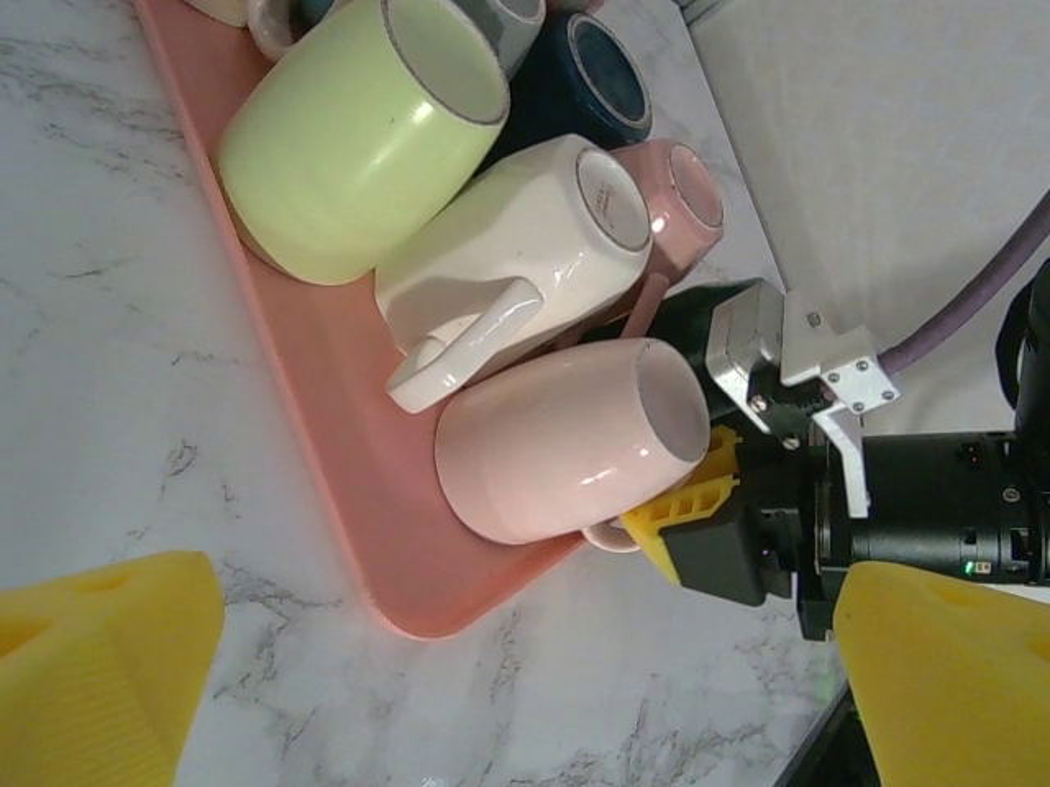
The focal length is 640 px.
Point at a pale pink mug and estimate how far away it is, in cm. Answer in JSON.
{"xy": [555, 446], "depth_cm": 25.3}
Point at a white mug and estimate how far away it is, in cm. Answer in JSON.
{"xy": [522, 269], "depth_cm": 23.8}
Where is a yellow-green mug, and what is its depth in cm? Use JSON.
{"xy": [353, 140], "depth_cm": 21.6}
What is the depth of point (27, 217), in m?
0.210
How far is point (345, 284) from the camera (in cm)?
28.8
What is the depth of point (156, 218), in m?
0.240
